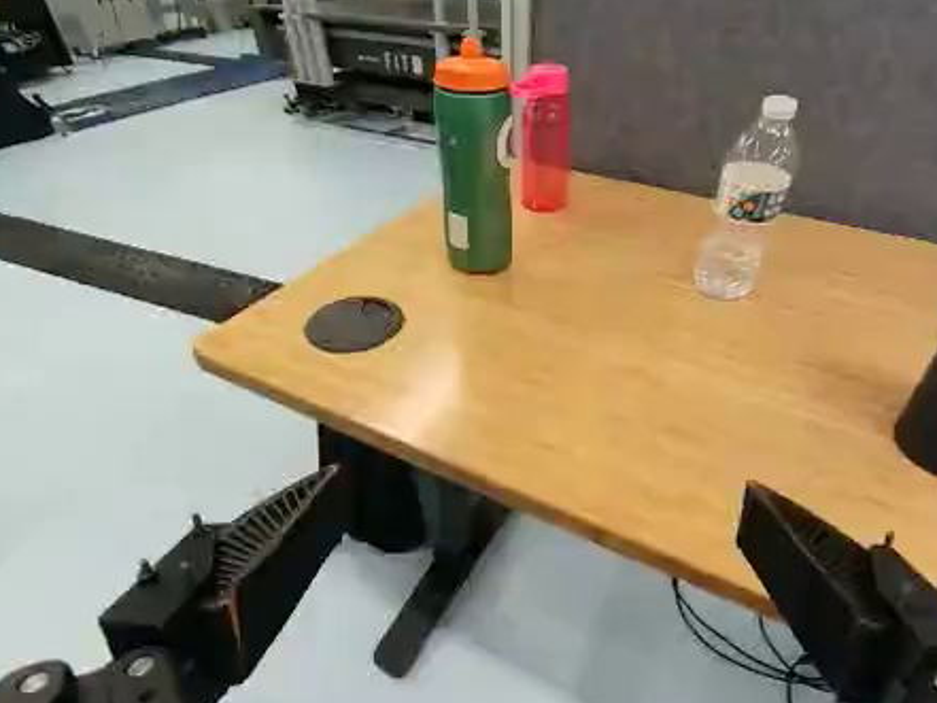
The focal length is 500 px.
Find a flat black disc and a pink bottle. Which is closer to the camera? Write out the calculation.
Flat black disc: pixel (351, 326), depth ≈ 49.6 cm
Pink bottle: pixel (547, 147), depth ≈ 65.4 cm
Comparison: 49.6 < 65.4
Closer: flat black disc
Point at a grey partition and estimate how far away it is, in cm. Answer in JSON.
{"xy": [819, 26], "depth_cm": 61.7}
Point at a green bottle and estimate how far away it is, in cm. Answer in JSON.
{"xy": [479, 183], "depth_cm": 50.3}
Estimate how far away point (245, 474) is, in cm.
121.4
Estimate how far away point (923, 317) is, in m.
0.54
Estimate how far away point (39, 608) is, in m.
0.96
